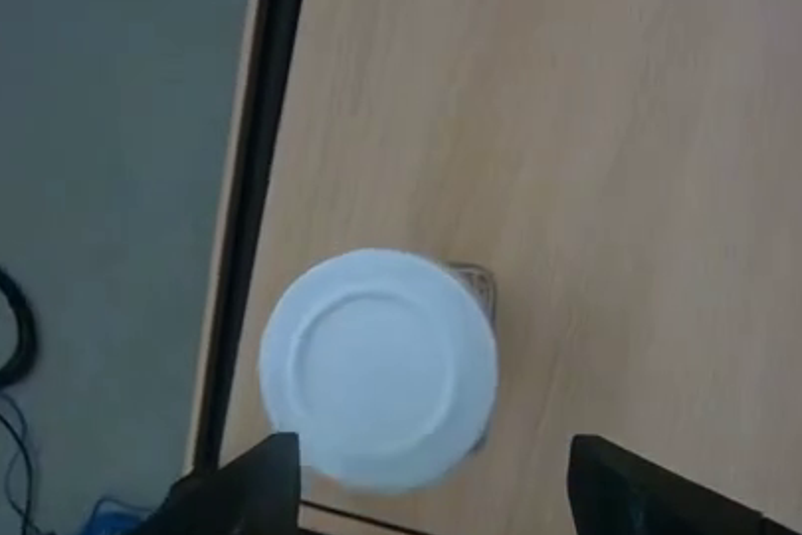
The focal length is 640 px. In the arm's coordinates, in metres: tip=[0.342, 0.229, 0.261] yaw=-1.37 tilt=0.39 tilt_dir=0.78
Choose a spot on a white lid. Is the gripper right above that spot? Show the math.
White lid: pixel (377, 345)
Where the gripper would land: (442, 458)
Offset right in the image: about -0.012 m
Offset up in the image: about 0.020 m
Image right, in the arm's axes = (cos(yaw), sin(yaw)) = (cos(-1.37), sin(-1.37)) = (0.199, -0.980)
Image up, in the arm's axes = (-sin(yaw), cos(yaw)) = (0.980, 0.199)
Move = offset right * image right + offset up * image up = -0.012 * (0.199, -0.980) + 0.020 * (0.980, 0.199) = (0.017, 0.016) m
Goal = tip + move = (0.342, 0.229) + (0.017, 0.016) = (0.359, 0.245) m
Length of the move = sqrt(0.017^2 + 0.016^2) = 0.023 m
Lined up (within 0.02 m)? 0.023 >= 0.02, so no
